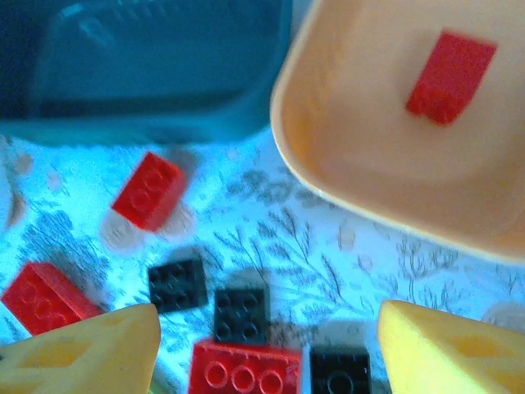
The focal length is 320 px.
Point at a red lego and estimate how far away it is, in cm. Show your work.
Location: (449, 81)
Opposite edges: (425, 65), (476, 90)
Span in the image = √((476 − 425)² + (90 − 65)²) = 57 px
Actual span ≈ 3.1 cm
Distance = focal length × actual span ÷ span in the image = 320 × 3.1 ÷ 57 = 17.4 cm
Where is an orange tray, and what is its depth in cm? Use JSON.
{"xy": [447, 185], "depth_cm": 20.0}
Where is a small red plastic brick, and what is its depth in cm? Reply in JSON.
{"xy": [43, 299], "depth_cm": 21.2}
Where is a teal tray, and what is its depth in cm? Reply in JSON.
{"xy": [110, 71], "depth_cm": 27.2}
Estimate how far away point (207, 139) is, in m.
0.216
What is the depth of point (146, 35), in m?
0.273
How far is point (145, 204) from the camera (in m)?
0.215
